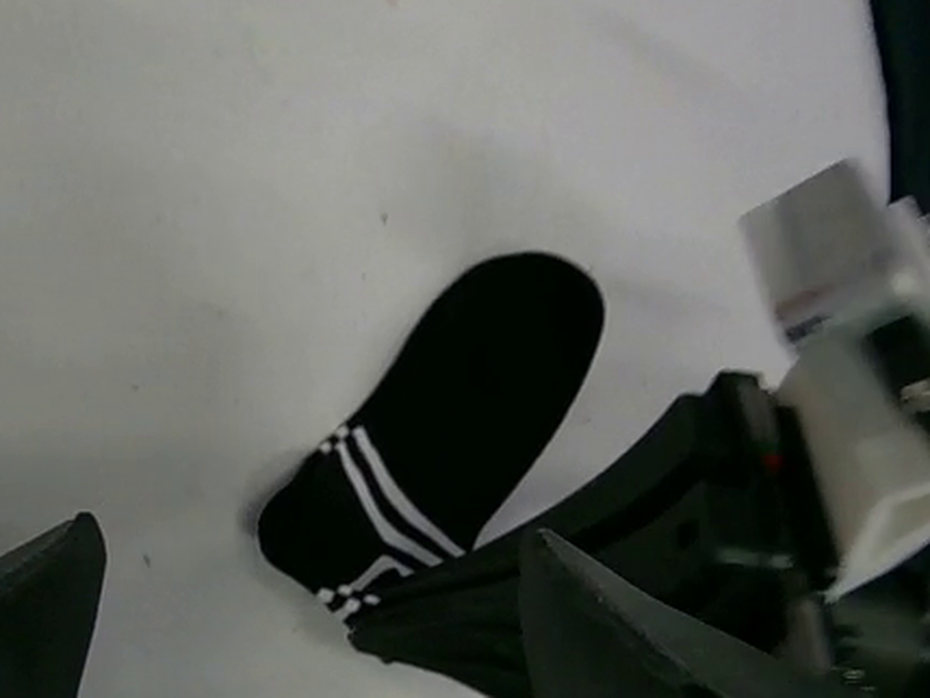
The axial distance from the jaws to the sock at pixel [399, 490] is 10.1 cm.
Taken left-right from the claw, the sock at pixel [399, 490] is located 2.6 cm right.
